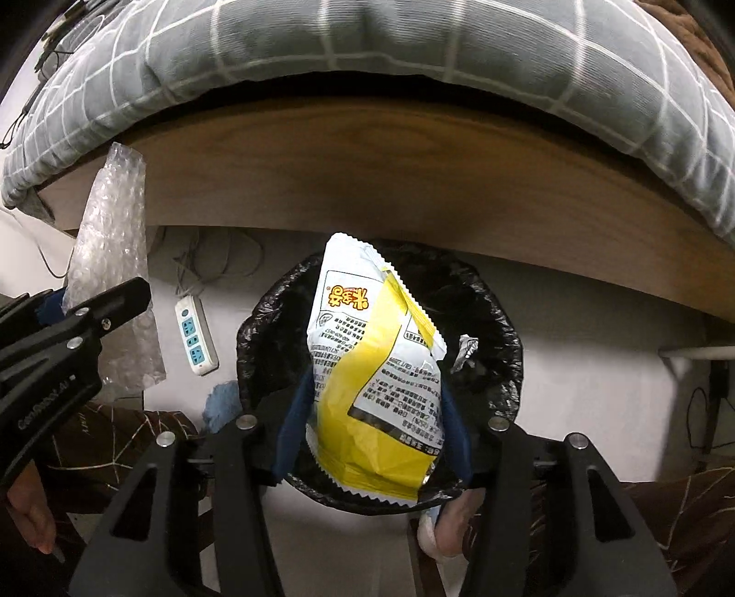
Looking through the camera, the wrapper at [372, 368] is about 0.102 meters away.
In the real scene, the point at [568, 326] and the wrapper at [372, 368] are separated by 0.571 meters, point to point.
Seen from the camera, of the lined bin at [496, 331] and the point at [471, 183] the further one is the lined bin at [496, 331].
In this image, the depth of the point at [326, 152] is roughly 0.166 meters.
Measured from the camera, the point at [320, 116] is 0.134 meters away.
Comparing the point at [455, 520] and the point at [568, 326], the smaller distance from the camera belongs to the point at [455, 520].
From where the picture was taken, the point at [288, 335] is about 0.311 meters away.
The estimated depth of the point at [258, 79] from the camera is 0.092 meters.
